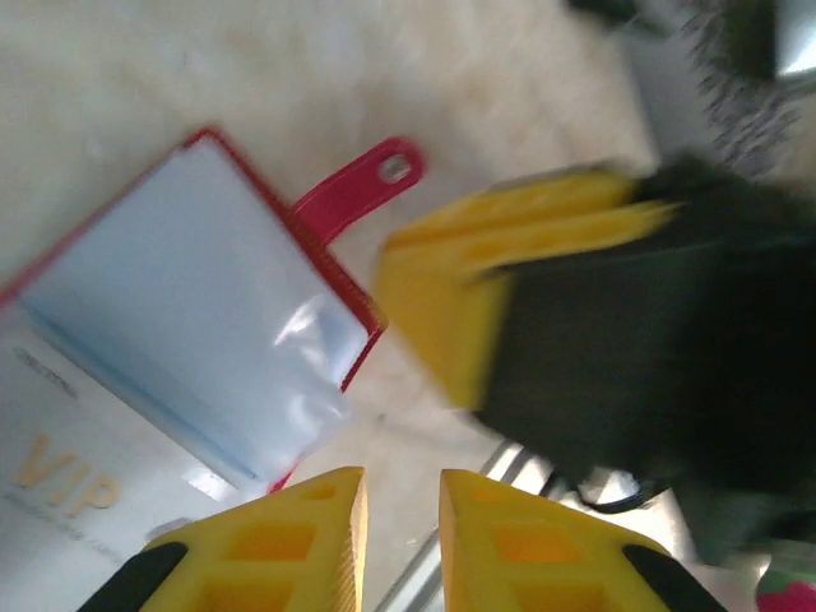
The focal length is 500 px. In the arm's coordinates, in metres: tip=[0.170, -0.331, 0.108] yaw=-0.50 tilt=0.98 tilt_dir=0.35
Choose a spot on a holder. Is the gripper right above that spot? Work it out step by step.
Holder: at (193, 320)
Where the gripper would land: (206, 464)
Error right in the picture ≈ -0.010 m
Error up in the picture ≈ 0.043 m
Picture right, in the arm's axes = (cos(yaw), sin(yaw)) = (cos(-0.50), sin(-0.50)) = (0.878, -0.479)
Picture up, in the arm's axes = (-sin(yaw), cos(yaw)) = (0.479, 0.878)
Move = error right * picture right + error up * picture up = -0.010 * (0.878, -0.479) + 0.043 * (0.479, 0.878) = (0.012, 0.043) m
New position = tip + move = (0.170, -0.331) + (0.012, 0.043) = (0.182, -0.288) m
Length of the move = sqrt(0.012^2 + 0.043^2) = 0.045 m
Lined up (within 0.02 m)? 0.045 >= 0.02, so no
